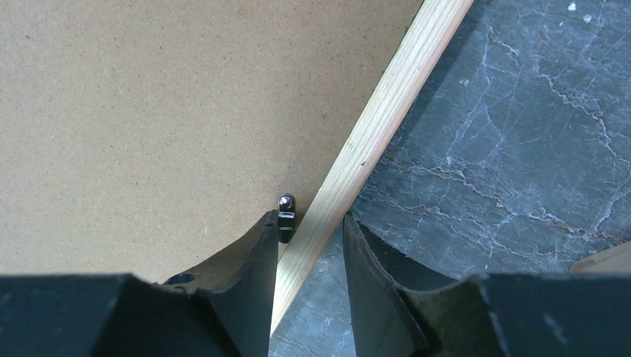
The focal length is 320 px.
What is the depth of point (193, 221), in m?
0.158
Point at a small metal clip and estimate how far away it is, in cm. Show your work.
Position in the image: (286, 201)
Endpoints: (286, 194), (286, 242)
Apparent size = 242 - 194 = 48 px
Real size ≈ 2.3 cm
Distance = focal length × real size / apparent size = 320 × 2.3 / 48 = 15.3 cm
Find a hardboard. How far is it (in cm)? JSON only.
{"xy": [182, 104], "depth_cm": 14.8}
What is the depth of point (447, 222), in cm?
14.9
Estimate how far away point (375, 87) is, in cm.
13.3
